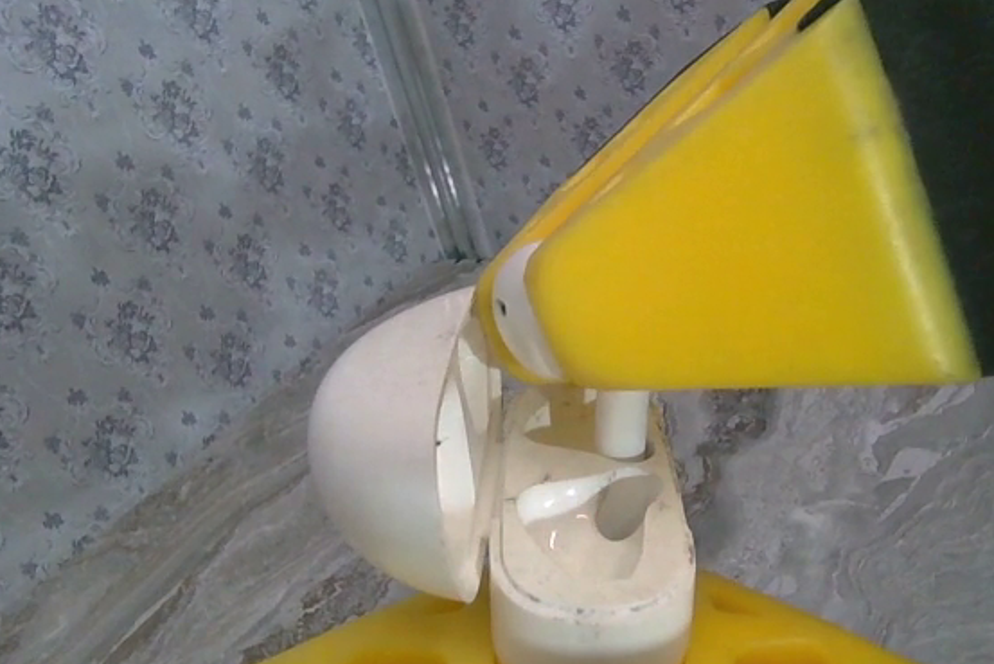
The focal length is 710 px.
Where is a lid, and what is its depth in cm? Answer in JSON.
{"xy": [408, 407], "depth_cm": 6.5}
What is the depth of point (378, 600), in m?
0.385
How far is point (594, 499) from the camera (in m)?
0.077
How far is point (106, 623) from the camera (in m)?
0.414
